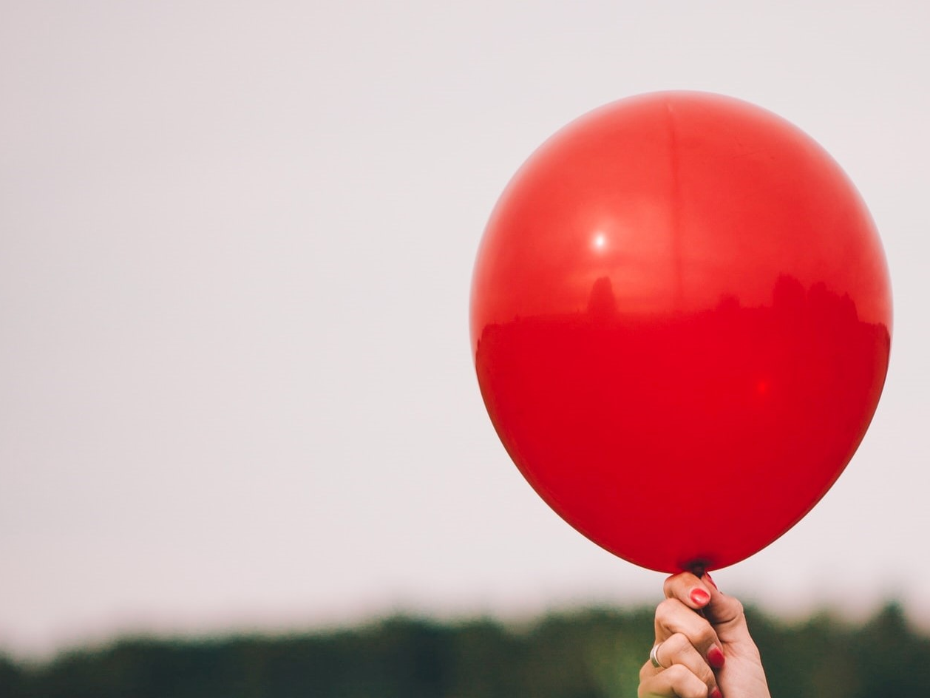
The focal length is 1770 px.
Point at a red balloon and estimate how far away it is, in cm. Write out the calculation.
Location: (679, 327)
Endpoints: (676, 92), (684, 566)
Apparent size = sqrt((684 - 676)^2 + (566 - 92)^2) = 474 px
Real size ≈ 27.5 cm
Distance from the camera = focal length * real size / apparent size = 1770 * 27.5 / 474 = 102.7 cm
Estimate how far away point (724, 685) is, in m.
1.063
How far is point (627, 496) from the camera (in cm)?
105.8
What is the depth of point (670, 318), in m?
1.007
